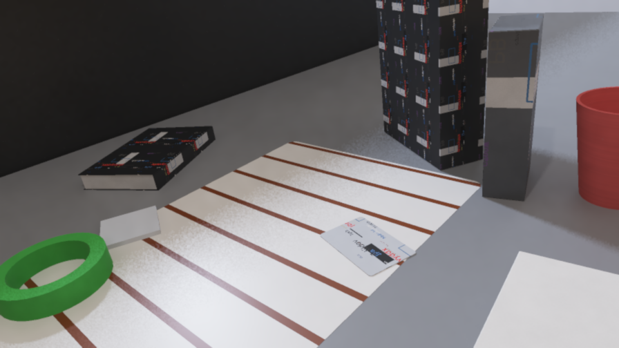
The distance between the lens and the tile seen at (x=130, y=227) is 20.5 inches.
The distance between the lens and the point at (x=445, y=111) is 20.8 inches.
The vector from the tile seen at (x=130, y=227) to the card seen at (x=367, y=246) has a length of 10.8 inches.
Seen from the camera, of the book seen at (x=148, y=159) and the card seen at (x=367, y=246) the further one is the book.
